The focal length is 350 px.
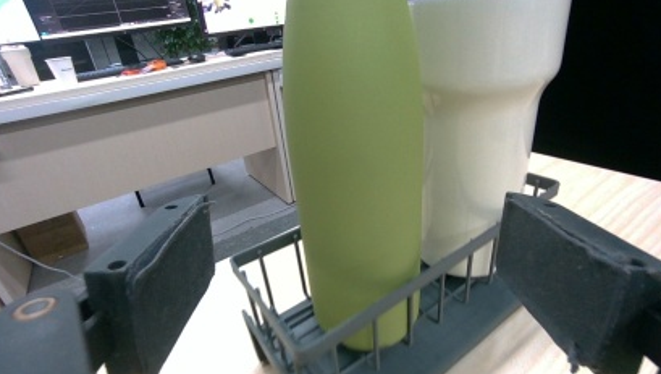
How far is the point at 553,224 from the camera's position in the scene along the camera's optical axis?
0.262ft

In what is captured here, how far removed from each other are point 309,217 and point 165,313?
0.11m

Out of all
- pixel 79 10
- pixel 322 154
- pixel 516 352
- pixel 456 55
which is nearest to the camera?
pixel 322 154

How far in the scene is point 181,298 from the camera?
82 millimetres

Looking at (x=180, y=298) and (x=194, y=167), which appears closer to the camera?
(x=180, y=298)

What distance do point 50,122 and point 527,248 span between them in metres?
1.51

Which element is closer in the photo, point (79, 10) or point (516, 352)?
point (516, 352)

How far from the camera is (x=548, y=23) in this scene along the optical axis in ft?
0.59

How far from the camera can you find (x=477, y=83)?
191 mm

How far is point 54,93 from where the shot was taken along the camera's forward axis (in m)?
1.17

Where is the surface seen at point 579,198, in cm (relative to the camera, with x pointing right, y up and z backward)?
(30.8, -1.4, -43.3)

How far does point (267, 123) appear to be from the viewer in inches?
64.54

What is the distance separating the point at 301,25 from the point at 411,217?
0.342 ft

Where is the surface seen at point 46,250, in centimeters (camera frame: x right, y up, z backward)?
(-128.5, -28.5, -156.4)

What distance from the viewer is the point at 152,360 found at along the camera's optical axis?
0.228ft

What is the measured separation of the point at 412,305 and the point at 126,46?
186.3 cm

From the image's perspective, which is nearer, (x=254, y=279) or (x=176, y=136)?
(x=254, y=279)

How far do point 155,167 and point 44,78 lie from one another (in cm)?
69.0

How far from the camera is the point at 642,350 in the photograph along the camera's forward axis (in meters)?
0.07

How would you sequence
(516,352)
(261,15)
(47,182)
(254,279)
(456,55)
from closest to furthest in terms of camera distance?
1. (456,55)
2. (516,352)
3. (254,279)
4. (47,182)
5. (261,15)

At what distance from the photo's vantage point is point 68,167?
1266 mm

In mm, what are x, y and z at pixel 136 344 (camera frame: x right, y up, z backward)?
(-36, -29, -64)

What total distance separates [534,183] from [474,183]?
0.09 m
